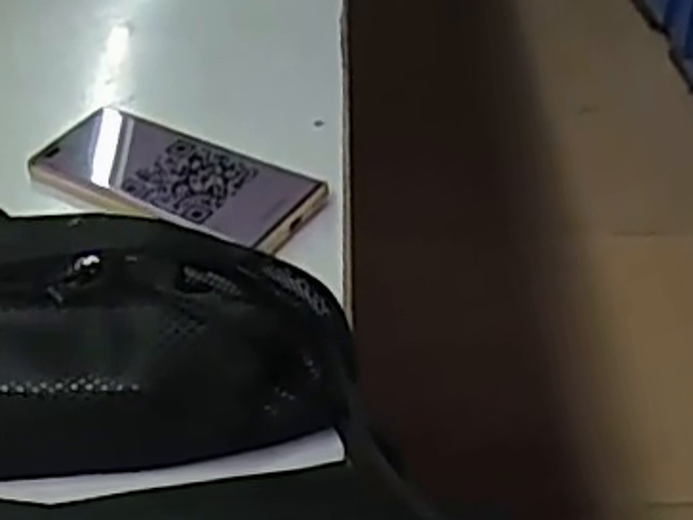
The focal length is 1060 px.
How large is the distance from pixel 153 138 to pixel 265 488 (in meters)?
0.263

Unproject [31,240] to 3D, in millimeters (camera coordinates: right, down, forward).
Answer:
(-156, -10, 507)

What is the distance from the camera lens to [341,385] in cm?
45.7

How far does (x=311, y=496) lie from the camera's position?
0.431m

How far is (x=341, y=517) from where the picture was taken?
0.424 m

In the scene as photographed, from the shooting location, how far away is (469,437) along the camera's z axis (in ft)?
6.763

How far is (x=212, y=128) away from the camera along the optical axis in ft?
3.720

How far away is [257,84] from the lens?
3.742 feet

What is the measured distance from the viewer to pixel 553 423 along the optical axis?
2.132 metres

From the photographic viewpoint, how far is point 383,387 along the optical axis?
2013 mm

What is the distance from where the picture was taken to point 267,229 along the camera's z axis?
55.7 centimetres

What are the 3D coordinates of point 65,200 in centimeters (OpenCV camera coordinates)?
(-16.2, -3.4, 59.5)

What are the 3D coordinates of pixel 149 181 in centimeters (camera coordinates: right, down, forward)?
(-11.2, -4.4, 58.8)

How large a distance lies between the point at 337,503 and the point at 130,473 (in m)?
0.087
